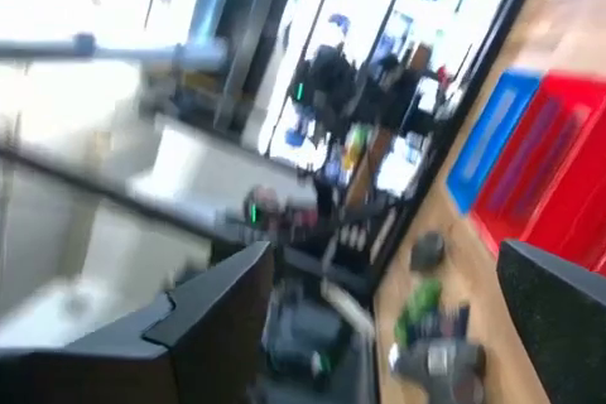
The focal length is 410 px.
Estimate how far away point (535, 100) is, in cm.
37.5
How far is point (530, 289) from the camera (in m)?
0.090
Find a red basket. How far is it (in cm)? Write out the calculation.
Location: (568, 99)
Endpoints: (481, 235), (581, 79)
Span in the image = sqrt((581 - 481)**2 + (235 - 79)**2) = 185 px
Physical span ~ 15.5 cm
Distance from the camera = focal length * physical span / span in the image = 410 * 15.5 / 185 = 34.4 cm
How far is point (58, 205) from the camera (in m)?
3.229
